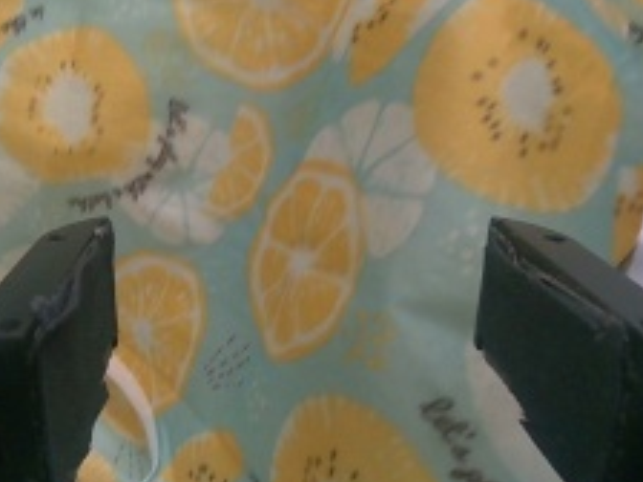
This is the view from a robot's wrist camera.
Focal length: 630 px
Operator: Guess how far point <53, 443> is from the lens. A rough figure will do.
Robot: 7 centimeters.
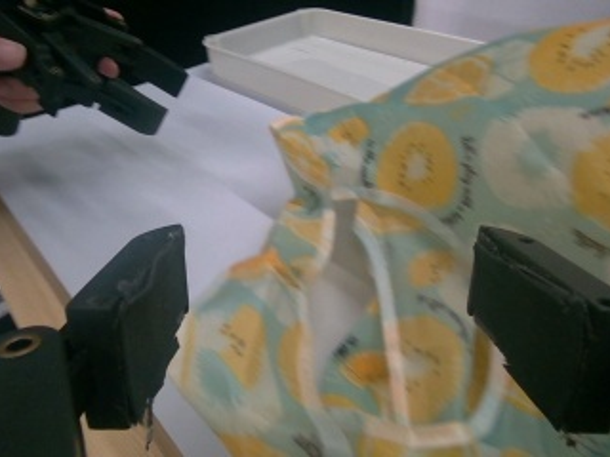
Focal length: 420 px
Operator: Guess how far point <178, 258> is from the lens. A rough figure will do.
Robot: 9 centimeters.
